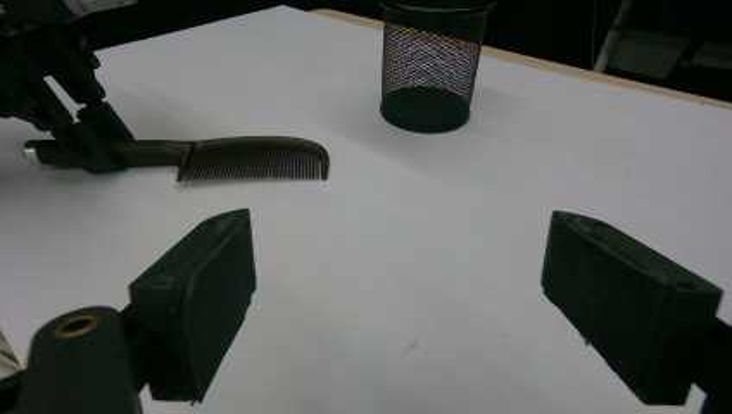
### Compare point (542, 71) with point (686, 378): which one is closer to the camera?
Point (686, 378).

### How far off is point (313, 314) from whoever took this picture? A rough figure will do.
8 inches.

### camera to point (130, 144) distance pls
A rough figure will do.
11 inches.

